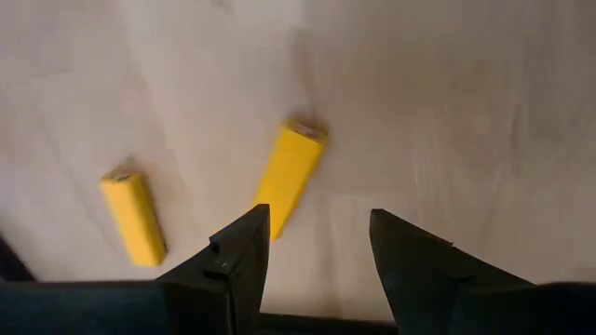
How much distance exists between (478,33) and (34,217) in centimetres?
33.8

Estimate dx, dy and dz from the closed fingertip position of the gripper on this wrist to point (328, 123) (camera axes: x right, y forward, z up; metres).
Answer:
(0.005, 0.052, 0.044)

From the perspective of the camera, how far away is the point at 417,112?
150 mm

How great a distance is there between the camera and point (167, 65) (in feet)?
0.536

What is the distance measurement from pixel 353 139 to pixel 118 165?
159 mm

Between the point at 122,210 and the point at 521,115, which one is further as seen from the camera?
the point at 122,210

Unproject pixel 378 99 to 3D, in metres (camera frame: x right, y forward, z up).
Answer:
(0.039, 0.151, 0.036)

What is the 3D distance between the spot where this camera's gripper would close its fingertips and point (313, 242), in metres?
0.100

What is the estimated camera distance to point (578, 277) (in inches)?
7.02

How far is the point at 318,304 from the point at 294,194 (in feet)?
0.366

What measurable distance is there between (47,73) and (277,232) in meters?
0.170

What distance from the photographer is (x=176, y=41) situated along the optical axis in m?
0.156

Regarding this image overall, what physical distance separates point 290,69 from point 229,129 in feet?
0.167

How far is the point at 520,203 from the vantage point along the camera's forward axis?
0.163m

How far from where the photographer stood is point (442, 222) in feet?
0.584

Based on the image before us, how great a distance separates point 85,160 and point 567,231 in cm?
30.4

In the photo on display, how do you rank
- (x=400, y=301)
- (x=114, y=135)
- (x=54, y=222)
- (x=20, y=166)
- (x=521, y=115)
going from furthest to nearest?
1. (x=54, y=222)
2. (x=20, y=166)
3. (x=114, y=135)
4. (x=521, y=115)
5. (x=400, y=301)

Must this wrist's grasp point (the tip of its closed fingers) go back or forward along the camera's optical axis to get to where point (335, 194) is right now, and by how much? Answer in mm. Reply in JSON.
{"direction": "forward", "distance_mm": 73}

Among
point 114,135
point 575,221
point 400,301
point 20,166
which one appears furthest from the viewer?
point 20,166

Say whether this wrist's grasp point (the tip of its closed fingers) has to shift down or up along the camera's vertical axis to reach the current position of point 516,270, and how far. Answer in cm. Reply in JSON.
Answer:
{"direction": "down", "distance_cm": 4.3}

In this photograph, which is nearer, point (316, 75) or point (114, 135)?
point (316, 75)

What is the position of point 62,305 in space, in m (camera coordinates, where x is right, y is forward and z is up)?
(-0.028, 0.035, -0.016)

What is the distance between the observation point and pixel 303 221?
0.648 ft

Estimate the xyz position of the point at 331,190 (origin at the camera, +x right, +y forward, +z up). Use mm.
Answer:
(18, 182, -12)

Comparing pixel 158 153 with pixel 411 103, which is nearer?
pixel 411 103

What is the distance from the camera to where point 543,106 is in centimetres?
13.8

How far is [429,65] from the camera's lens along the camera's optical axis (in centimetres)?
13.9
